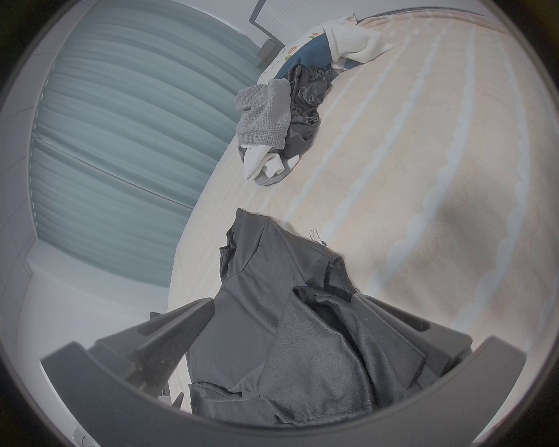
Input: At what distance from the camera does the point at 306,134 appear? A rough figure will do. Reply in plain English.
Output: The distance between the camera and the point at 306,134 comes out to 24 cm.
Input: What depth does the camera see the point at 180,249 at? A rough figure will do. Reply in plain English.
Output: The range from the camera to the point at 180,249 is 109 cm.
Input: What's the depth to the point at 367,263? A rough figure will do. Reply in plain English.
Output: The scene depth at the point at 367,263 is 13 cm.
